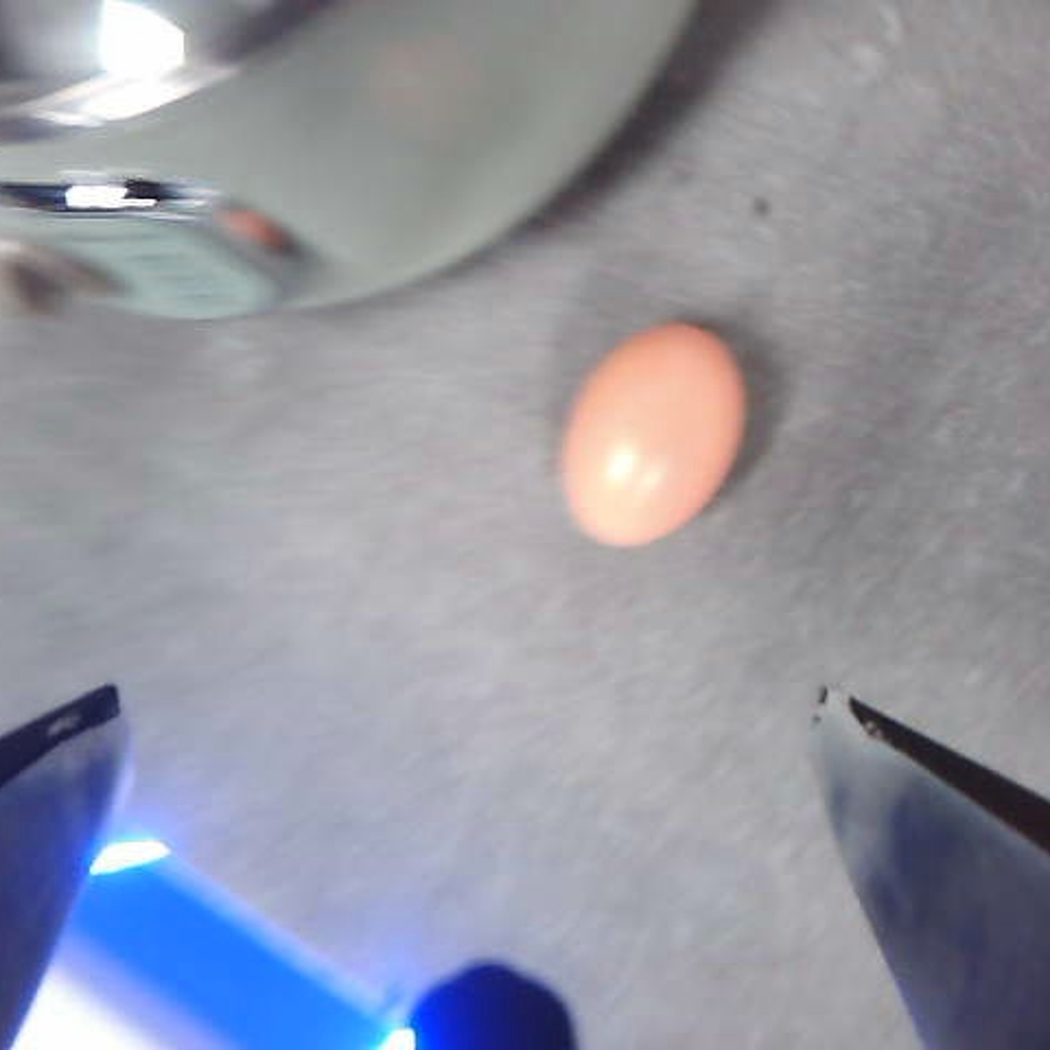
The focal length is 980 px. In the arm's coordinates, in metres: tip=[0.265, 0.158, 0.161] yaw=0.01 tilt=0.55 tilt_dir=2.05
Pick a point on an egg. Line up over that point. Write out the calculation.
Egg: pixel (655, 436)
Where the gripper would land: (613, 674)
Offset right in the image ≈ 0.016 m
Offset up in the image ≈ 0.061 m
Image right, in the arm's axes = (cos(yaw), sin(yaw)) = (cos(0.01), sin(0.01)) = (1.000, 0.010)
Image up, in the arm's axes = (-sin(yaw), cos(yaw)) = (-0.010, 1.000)
Move = offset right × image right + offset up × image up = 0.016 × (1.000, 0.010) + 0.061 × (-0.010, 1.000) = (0.015, 0.061) m
Goal = tip + move = (0.265, 0.158) + (0.015, 0.061) = (0.280, 0.219) m
Distance to move = √(0.015² + 0.061²) = 0.063 m
Lined up to begin with (within 0.02 m)? 0.063 ≥ 0.02, so no
